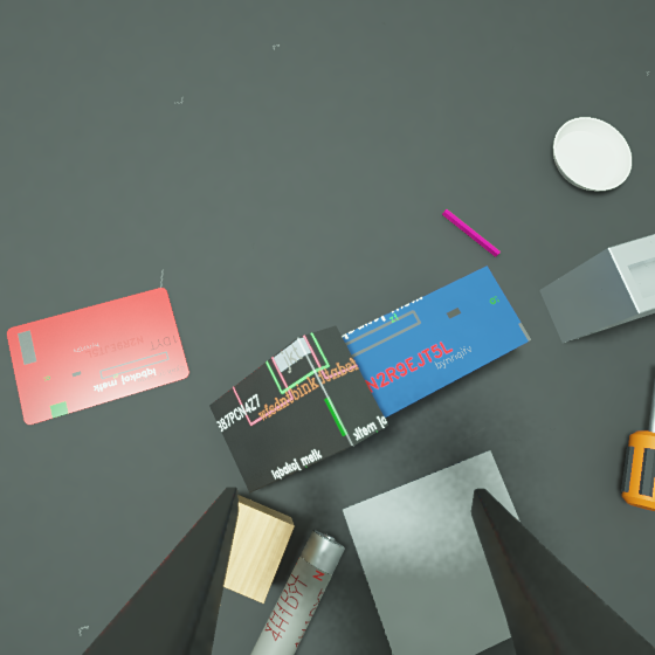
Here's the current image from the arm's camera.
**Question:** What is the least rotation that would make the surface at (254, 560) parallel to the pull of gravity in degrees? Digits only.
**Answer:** 90

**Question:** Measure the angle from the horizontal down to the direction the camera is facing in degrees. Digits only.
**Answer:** 75

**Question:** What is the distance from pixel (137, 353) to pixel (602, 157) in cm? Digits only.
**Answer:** 32.2

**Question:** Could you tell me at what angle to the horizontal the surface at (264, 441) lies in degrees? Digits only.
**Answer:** 55

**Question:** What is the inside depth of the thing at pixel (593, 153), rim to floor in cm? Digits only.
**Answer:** 0.7

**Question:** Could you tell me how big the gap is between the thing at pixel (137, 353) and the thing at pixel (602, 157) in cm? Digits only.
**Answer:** 25.7

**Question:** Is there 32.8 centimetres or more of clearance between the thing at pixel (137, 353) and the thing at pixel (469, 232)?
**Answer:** No

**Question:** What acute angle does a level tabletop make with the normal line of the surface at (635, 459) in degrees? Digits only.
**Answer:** 24

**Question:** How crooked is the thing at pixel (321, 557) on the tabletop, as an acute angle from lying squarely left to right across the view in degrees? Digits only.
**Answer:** 62

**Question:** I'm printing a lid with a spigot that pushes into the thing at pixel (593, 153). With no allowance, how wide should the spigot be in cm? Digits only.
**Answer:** 5.1

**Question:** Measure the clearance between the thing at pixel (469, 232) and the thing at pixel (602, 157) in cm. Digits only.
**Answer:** 6.9

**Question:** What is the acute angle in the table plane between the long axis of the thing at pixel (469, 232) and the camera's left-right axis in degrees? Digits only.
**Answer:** 40

